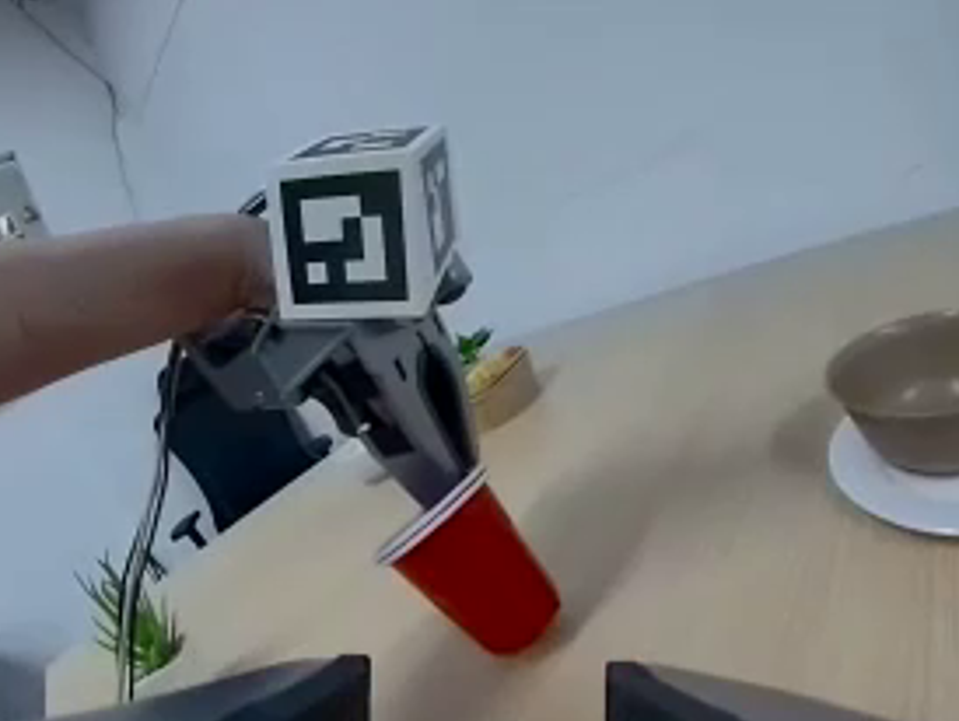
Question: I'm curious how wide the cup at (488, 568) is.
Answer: 5.4 centimetres

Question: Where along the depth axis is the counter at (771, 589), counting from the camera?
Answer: 21.8 centimetres

